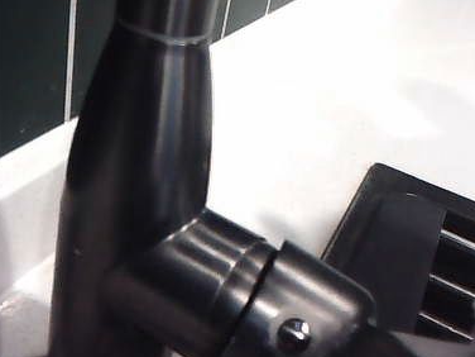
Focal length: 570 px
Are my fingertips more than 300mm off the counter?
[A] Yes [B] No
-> [B]
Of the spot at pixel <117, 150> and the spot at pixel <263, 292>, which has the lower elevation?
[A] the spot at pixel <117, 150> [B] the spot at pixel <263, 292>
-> [B]
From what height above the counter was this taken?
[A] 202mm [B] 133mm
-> [A]
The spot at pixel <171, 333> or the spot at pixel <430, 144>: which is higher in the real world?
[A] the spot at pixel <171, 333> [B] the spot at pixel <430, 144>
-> [A]
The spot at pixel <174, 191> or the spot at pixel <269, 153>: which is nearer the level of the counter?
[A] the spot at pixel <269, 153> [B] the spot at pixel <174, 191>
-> [A]
